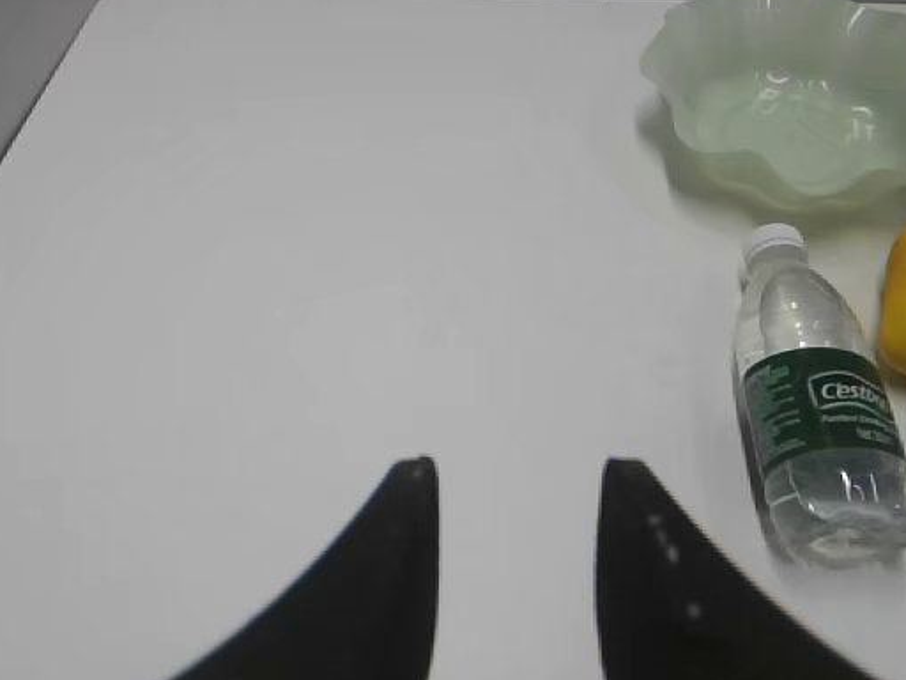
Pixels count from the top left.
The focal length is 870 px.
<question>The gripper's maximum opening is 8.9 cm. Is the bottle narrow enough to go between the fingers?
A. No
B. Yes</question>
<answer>B</answer>
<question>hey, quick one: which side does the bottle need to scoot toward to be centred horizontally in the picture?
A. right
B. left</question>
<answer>B</answer>
